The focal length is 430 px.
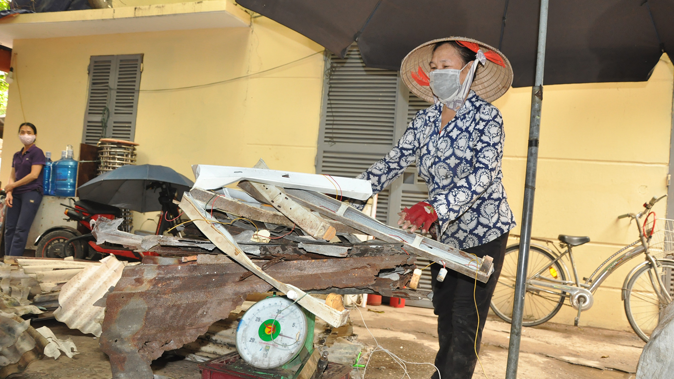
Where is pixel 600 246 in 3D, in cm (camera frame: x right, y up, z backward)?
(292, -64, -477)

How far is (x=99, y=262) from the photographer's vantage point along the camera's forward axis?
158 inches

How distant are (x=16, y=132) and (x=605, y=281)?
8.80 metres

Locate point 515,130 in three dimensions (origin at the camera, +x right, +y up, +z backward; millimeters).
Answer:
(2117, 701, -5102)

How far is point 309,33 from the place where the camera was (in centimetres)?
277

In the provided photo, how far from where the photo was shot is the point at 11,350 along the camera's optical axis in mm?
2381

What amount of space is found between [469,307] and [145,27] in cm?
624

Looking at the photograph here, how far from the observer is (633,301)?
453 cm

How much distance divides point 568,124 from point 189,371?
4628 mm

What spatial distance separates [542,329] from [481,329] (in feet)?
9.64

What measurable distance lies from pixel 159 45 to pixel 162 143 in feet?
4.91

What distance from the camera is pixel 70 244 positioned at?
5.31 meters

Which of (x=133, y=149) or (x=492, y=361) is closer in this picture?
(x=492, y=361)

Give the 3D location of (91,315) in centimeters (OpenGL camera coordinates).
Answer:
(-183, -94, -321)

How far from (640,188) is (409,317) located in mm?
2890

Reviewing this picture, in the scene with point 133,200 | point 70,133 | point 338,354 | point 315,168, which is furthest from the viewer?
point 70,133

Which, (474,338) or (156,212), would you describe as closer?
(474,338)

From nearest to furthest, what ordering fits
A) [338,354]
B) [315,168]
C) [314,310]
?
[314,310] → [338,354] → [315,168]

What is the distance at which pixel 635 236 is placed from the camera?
4676 millimetres

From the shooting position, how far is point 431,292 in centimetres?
206

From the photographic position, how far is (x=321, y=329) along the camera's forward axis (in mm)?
3064

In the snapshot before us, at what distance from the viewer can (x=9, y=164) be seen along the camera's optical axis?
692 cm
